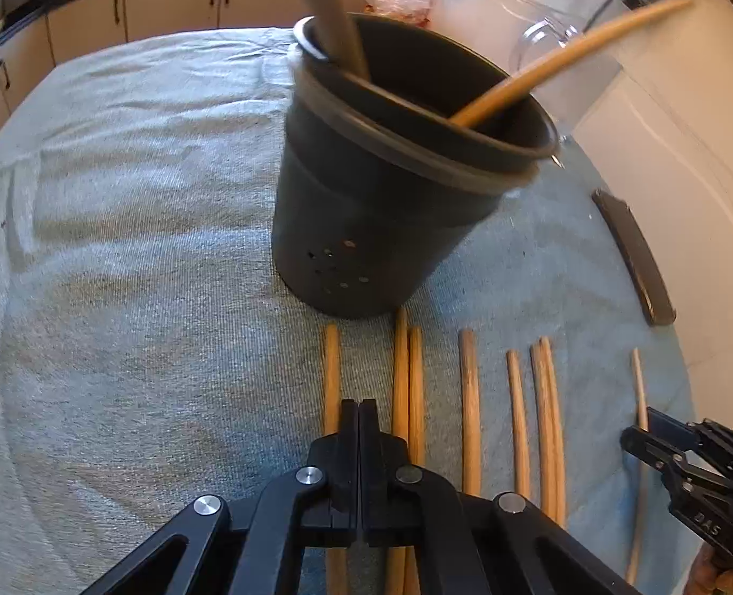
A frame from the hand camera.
- Answer this for the image: the wooden sticks seen at (468, 411) closer to the camera than the upright dark holder seen at (387, 194)?
(A) No
(B) Yes
- A
- Answer this for the image: the spot at pixel (575, 228) closer to the camera than the spot at pixel (175, 223)?
(A) Yes
(B) No
- B
- I'm trying to tell which is farther from the camera, the spot at pixel (102, 338) or the spot at pixel (634, 332).
(A) the spot at pixel (102, 338)
(B) the spot at pixel (634, 332)
- B
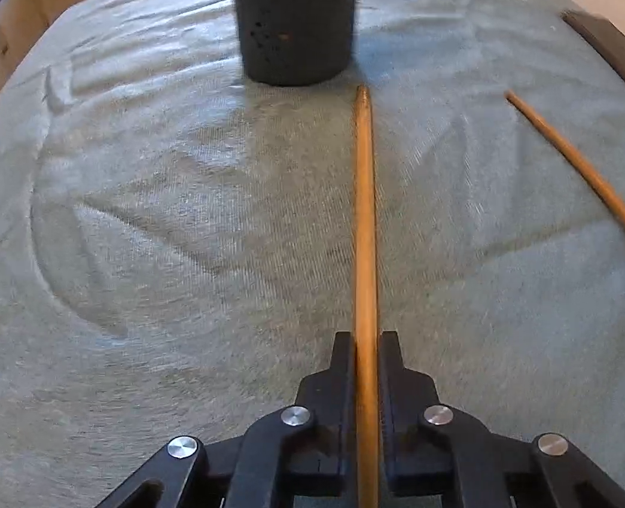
- Answer this for the image: the black phone seen at (624, 58) closer to the camera than the dark utensil holder seen at (295, 8)?
(A) Yes
(B) No
- B
- Answer this for the image: the wooden chopstick seen at (364, 232) closer to the camera than the spot at pixel (433, 458)?
(A) Yes
(B) No
- B
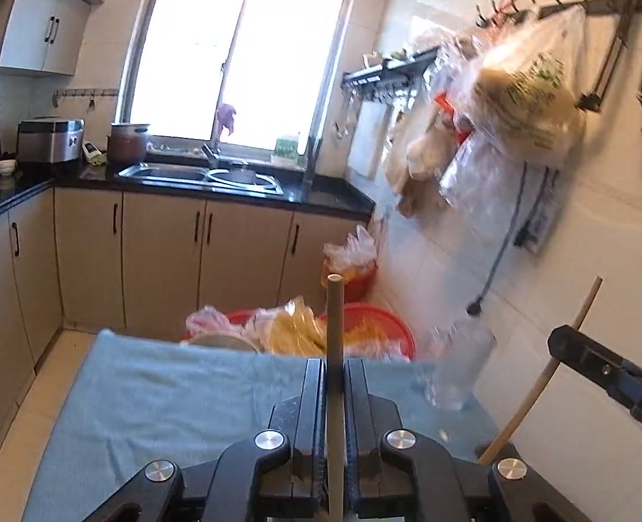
- Answer this for the image: the spot at pixel (127, 205) closer to the camera than the cloth seen at (176, 401)?
(A) Yes
(B) No
- B
- Answer this for the image: the spot at pixel (119, 127) closer to the camera than the basin seen at (385, 323)?
(A) No
(B) Yes
- A
